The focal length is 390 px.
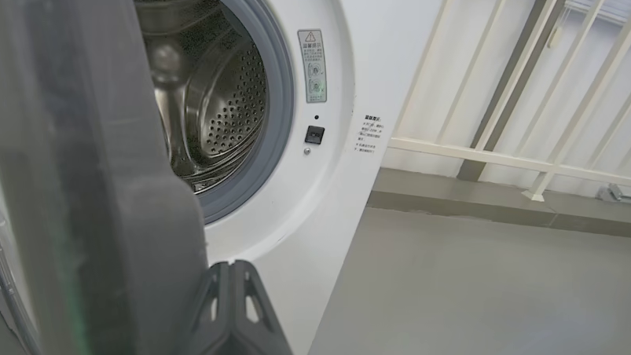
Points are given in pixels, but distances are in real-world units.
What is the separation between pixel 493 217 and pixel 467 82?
52.5 cm

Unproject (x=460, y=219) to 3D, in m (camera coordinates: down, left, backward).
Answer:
(0.161, -0.523, -1.533)

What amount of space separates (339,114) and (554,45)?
1352 mm

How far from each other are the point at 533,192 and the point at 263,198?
1.524 m

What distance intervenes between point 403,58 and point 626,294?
130.2 cm

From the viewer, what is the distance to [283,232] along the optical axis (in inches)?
20.38

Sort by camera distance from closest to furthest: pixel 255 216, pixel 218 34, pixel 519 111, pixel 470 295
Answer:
pixel 255 216 → pixel 218 34 → pixel 470 295 → pixel 519 111

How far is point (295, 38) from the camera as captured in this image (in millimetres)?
424

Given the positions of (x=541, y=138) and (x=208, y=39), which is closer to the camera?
(x=208, y=39)

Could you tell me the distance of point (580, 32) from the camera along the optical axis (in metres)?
1.466

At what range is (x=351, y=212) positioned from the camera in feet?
1.727

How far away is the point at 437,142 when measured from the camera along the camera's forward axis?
5.130ft

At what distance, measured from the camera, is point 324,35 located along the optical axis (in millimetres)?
430

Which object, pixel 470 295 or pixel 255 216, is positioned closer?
pixel 255 216

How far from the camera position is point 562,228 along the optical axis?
65.88 inches

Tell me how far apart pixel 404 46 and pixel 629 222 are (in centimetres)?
175.9

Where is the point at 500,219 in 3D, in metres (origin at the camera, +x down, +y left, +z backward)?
(0.167, -0.693, -1.609)

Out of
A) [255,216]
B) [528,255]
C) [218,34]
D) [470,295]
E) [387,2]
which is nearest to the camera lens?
[387,2]

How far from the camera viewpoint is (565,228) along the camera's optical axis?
1674 millimetres

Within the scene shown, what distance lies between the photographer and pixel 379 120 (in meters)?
0.478

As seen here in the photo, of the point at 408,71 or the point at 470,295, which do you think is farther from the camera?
the point at 470,295

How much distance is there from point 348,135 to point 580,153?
1606mm

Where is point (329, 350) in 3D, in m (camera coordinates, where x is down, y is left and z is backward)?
(0.345, -0.029, -0.763)
